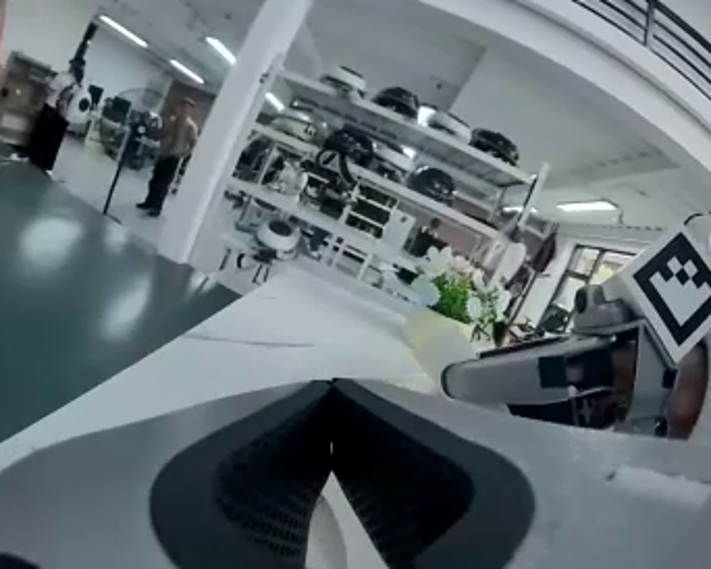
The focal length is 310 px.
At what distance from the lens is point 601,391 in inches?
6.98

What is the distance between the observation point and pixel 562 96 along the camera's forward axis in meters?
2.066

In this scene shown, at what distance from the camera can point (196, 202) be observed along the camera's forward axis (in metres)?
1.932

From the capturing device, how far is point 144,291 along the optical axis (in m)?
1.617

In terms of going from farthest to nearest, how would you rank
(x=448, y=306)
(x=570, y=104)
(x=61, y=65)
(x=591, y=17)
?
1. (x=61, y=65)
2. (x=570, y=104)
3. (x=591, y=17)
4. (x=448, y=306)

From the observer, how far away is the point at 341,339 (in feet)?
1.663

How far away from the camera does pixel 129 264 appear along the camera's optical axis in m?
1.770

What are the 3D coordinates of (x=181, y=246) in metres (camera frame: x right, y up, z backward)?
(-1.222, 0.238, -2.022)

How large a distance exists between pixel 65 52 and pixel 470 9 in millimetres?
4985

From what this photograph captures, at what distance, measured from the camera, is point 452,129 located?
1844 mm

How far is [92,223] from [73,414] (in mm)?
2596

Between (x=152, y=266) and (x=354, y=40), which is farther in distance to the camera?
(x=354, y=40)

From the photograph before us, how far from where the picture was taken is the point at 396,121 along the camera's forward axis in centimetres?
182.8

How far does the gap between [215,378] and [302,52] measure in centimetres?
414.0

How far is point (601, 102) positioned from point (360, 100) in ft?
5.640

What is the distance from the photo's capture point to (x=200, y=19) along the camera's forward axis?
3.149m

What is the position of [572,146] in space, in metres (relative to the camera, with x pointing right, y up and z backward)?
(2.354, 1.369, -2.789)

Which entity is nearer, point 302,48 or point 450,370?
point 450,370

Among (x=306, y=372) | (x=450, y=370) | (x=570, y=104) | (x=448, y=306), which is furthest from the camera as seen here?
(x=570, y=104)

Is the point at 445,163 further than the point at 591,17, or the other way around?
the point at 445,163

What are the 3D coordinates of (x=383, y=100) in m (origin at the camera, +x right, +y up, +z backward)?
(0.205, 1.224, -1.869)

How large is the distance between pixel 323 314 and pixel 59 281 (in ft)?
5.213

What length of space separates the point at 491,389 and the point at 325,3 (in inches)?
130.42
